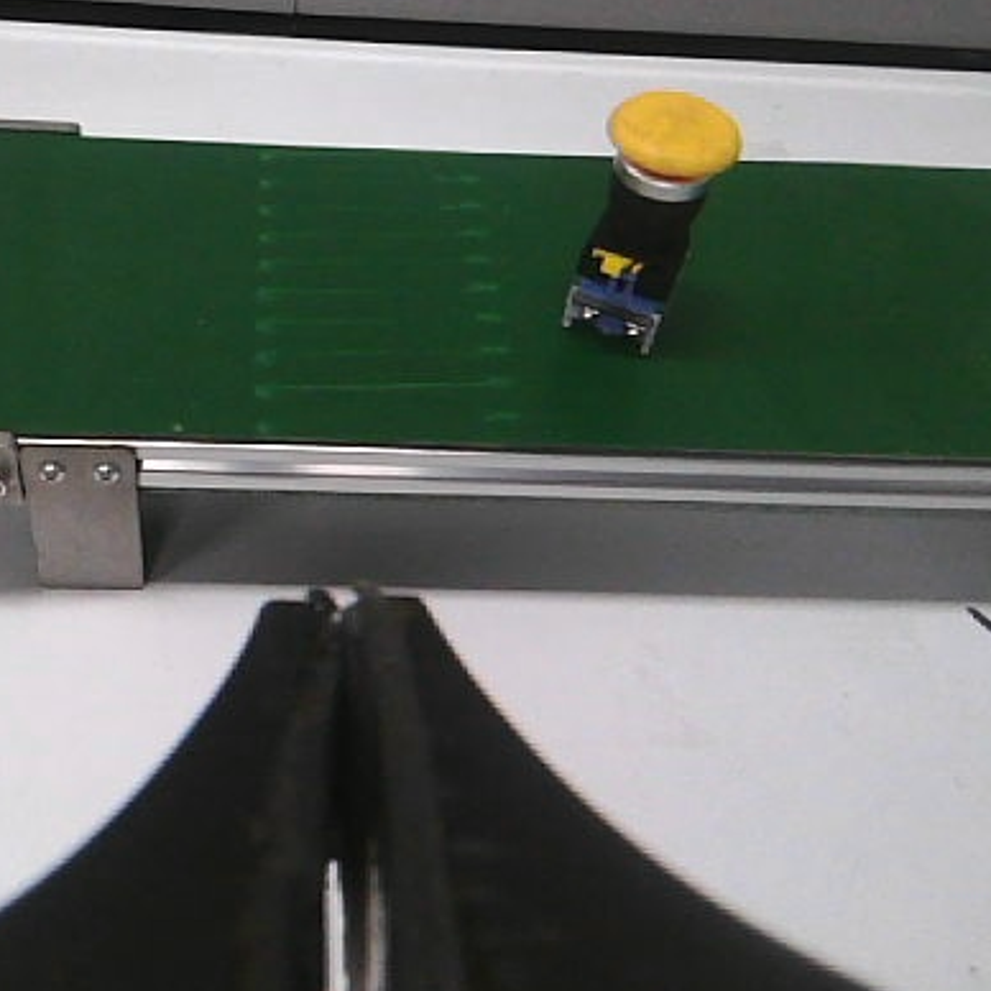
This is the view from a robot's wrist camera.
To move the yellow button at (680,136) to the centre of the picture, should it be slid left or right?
left

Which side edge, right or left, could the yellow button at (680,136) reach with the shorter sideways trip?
right

